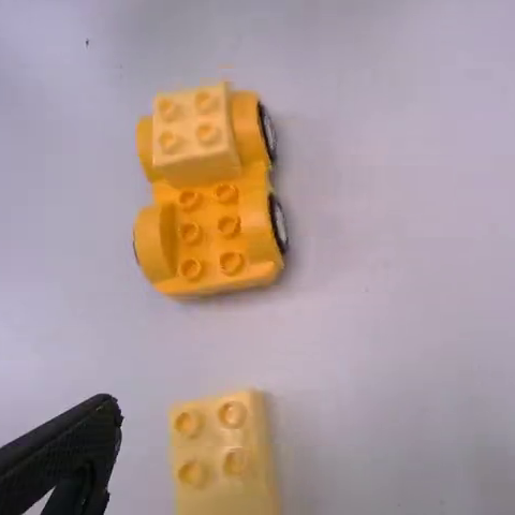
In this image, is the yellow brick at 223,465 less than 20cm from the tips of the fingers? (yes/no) yes
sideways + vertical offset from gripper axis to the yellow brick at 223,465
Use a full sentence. The sideways and vertical offset from the gripper's axis to the yellow brick at 223,465 is 3cm to the left and 6cm down.
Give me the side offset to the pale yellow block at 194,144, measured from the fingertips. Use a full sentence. Measured left/right from the fingertips, the pale yellow block at 194,144 sits 5cm to the left.
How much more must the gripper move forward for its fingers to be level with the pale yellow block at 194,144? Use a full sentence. Along the gripper's pointing direction, the pale yellow block at 194,144 lies ahead of the fingertips by 11cm.
